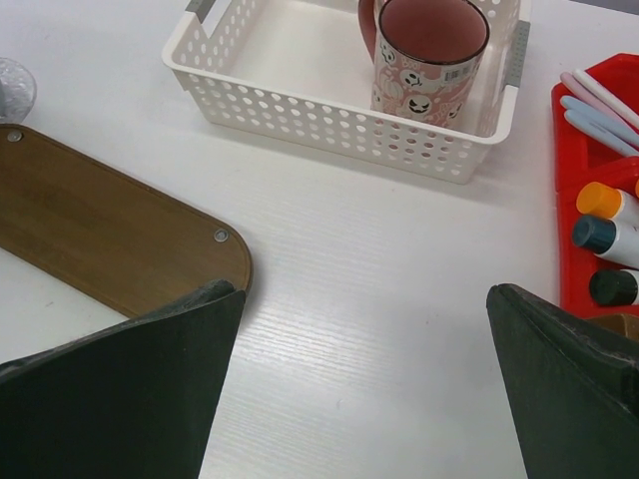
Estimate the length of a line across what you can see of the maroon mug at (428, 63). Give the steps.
Physical size ≈ 8.2 cm
Edge pixels: (374, 63), (479, 63)
Apparent size = 479 − 374 = 105 px
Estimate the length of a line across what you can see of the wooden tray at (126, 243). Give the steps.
Physical size ≈ 10.2 cm
Edge pixels: (67, 283), (121, 173)
Apparent size = √((121 − 67)² + (283 − 173)²) = 123 px
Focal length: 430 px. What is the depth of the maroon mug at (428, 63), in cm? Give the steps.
Depth = focal length × physical size / apparent size = 430 × 8.2 / 105 = 33.6 cm
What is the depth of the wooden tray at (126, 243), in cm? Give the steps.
Depth = focal length × physical size / apparent size = 430 × 10.2 / 123 = 35.7 cm
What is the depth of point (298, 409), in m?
0.33
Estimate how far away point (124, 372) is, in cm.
7.9
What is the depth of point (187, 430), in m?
0.11
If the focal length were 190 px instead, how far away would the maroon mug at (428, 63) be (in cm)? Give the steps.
Depth = focal length × physical size / apparent size = 190 × 8.2 / 105 = 14.8 cm
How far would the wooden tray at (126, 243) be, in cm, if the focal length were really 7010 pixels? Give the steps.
Depth = focal length × physical size / apparent size = 7010 × 10.2 / 123 = 581.3 cm
